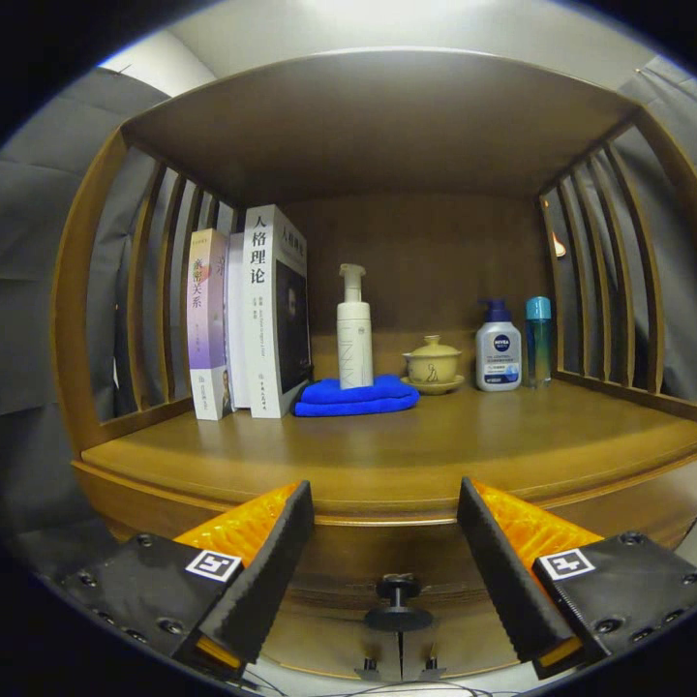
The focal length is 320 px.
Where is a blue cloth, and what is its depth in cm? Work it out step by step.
Location: (390, 395)
Opposite edges: (298, 400), (416, 391)
Size in the image = √((416 − 298)² + (400 − 391)²) = 118 px
Real size ≈ 12.6 cm
Distance from the camera = focal length × real size / size in the image = 320 × 12.6 / 118 = 34.2 cm
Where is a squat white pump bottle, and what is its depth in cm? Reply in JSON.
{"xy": [356, 374], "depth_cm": 38.1}
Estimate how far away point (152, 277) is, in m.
0.27
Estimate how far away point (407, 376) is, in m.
0.49
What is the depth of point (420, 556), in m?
0.14
